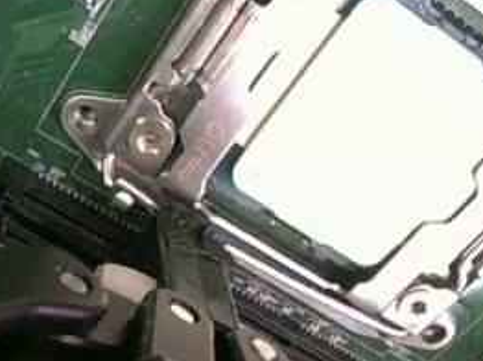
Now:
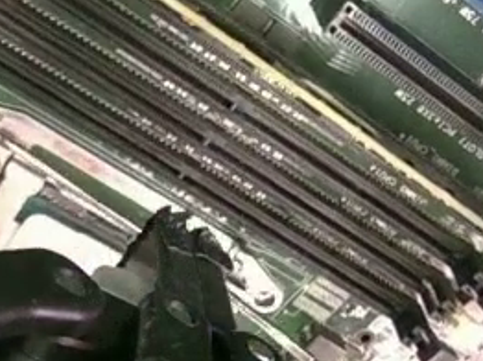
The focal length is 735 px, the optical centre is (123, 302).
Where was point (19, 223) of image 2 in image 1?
[342, 17]
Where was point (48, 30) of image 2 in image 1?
out of view
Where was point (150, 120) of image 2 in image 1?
out of view
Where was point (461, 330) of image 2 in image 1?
out of view
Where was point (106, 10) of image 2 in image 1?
out of view
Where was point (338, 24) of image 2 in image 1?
out of view
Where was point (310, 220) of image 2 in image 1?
out of view
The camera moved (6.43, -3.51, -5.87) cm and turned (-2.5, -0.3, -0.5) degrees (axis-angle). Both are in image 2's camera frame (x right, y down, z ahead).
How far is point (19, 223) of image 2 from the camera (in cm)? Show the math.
Same point in image 1: (342, 17)
Lens distortion: small
With the camera's turn undone = (342, 17) rotated by (2.5, 0.3, 0.5) degrees = (353, -19)
Disparity in x = 353 - 19 = 334 px
Pixels from centre = 353 - 123 = 230 px
Depth = (focal length * move right - pixels from centre * move ahead) / disparity = (735 * 6.43 - 230 * (-5.87)) / 334 = (4726.05 - (-1350.1)) / 334 = 6076.15 / 334 = 18.2 cm
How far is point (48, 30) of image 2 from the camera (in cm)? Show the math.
Same point in image 1: out of view, so can't triangulate
Estimated depth: about 15.7 cm
